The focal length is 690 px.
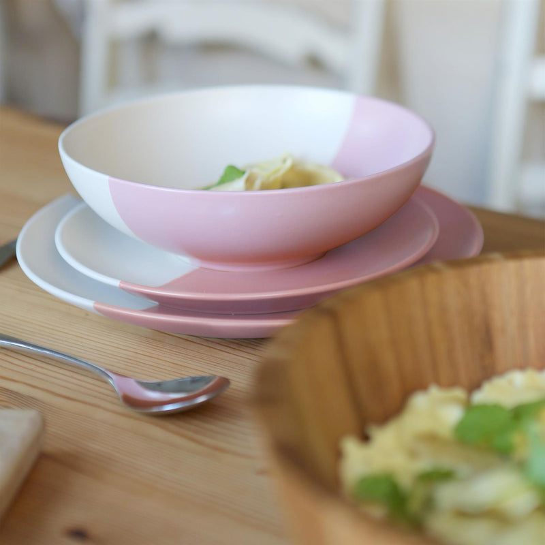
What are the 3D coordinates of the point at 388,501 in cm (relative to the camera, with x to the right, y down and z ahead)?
(4, 8, 25)

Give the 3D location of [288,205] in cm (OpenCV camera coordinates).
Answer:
(1, -5, 50)

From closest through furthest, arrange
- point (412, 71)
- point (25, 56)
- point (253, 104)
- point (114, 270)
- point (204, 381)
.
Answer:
point (204, 381) < point (114, 270) < point (253, 104) < point (412, 71) < point (25, 56)

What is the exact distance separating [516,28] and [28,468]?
1165 mm

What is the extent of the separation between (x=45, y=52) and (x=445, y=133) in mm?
1396

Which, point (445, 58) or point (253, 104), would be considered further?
point (445, 58)

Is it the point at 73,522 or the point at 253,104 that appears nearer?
the point at 73,522

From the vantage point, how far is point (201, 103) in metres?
0.80

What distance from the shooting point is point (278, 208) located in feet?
1.64

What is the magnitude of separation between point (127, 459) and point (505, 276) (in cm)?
24

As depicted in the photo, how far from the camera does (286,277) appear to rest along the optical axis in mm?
555

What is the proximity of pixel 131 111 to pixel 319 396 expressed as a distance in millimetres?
547

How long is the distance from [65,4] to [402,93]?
109cm

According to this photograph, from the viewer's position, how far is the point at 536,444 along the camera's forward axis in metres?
0.27

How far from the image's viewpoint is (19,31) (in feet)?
7.68

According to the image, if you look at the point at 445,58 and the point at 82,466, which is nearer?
the point at 82,466

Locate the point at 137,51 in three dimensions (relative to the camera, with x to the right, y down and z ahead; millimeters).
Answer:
(-433, -712, 2232)

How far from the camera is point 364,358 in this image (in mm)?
328

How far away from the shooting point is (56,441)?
0.42 meters

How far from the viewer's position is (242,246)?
53 centimetres

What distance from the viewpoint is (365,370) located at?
33cm

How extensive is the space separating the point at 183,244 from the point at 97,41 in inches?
51.1

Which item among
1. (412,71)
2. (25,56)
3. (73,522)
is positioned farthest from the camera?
(25,56)
